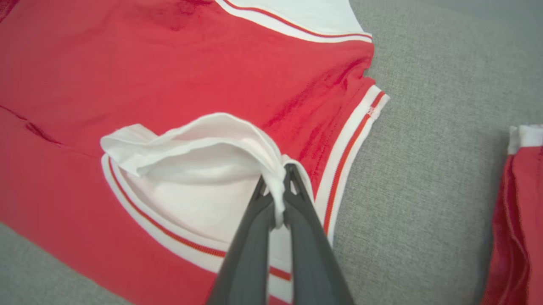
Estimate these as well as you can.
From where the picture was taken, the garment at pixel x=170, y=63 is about 17.7cm away.
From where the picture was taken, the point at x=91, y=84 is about 17.3cm away.
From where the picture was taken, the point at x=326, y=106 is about 15.1cm away.
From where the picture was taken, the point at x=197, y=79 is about 16.9cm away.
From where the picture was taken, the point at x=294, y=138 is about 14.6cm away.
